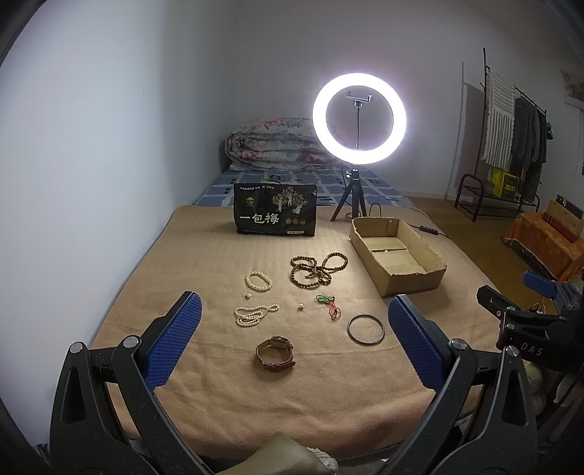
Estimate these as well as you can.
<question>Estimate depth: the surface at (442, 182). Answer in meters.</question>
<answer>2.002 m.</answer>
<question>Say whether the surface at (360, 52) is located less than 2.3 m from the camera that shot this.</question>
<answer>Yep.</answer>
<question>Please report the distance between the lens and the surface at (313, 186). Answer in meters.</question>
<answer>0.614 m.</answer>
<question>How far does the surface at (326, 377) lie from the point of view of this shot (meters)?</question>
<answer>0.288 m.</answer>
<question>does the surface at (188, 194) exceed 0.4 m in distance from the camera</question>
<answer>Yep.</answer>
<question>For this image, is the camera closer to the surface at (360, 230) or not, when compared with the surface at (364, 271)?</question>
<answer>Nope.</answer>
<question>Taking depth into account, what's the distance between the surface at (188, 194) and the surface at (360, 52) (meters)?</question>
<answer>1.743 m.</answer>
